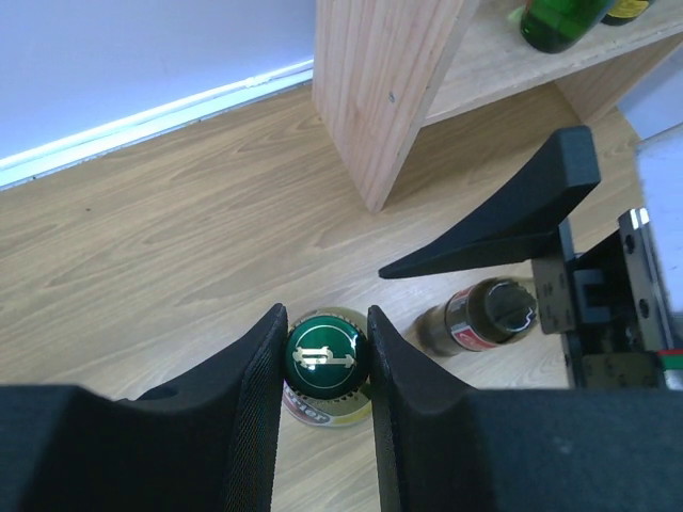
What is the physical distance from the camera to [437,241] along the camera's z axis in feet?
0.638

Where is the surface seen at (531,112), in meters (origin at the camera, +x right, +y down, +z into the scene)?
(0.296, -0.234, 0.654)

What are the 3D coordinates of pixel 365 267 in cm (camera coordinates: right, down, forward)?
(2.8, 0.8, 55.5)

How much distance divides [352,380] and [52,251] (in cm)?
57.0

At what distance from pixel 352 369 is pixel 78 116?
609 millimetres

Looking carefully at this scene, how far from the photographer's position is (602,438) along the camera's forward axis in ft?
0.108

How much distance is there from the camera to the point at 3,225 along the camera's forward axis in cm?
52.0

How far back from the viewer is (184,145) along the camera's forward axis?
0.575 m

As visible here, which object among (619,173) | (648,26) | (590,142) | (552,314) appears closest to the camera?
(590,142)

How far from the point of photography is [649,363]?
0.126 metres

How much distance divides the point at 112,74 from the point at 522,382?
0.641 m

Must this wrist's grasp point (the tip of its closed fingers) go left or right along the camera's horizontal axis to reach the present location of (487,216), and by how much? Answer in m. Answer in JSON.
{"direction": "right", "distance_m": 0.066}

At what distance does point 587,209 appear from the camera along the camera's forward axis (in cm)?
61.6

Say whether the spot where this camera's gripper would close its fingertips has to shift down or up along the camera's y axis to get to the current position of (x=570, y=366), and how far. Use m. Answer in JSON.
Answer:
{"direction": "down", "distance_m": 0.028}

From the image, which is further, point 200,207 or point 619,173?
point 619,173

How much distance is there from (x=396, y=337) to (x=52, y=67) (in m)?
0.542

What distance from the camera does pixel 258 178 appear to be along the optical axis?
57.3 centimetres

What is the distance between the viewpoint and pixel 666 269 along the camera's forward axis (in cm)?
11.2

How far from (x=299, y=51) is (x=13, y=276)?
48.4cm

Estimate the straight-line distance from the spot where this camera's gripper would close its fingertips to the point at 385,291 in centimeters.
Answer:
40.4

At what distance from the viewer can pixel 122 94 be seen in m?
0.540

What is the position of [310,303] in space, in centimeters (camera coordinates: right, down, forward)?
(-4.4, 5.4, 53.3)

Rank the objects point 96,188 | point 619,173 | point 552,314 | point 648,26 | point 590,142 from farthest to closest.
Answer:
point 619,173 > point 96,188 > point 648,26 > point 552,314 > point 590,142

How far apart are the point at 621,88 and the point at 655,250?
0.604 m

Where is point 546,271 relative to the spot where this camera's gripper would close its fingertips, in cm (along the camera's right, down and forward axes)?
(10.0, -1.4, 4.3)

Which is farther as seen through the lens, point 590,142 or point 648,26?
point 648,26

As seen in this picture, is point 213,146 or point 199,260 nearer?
point 199,260
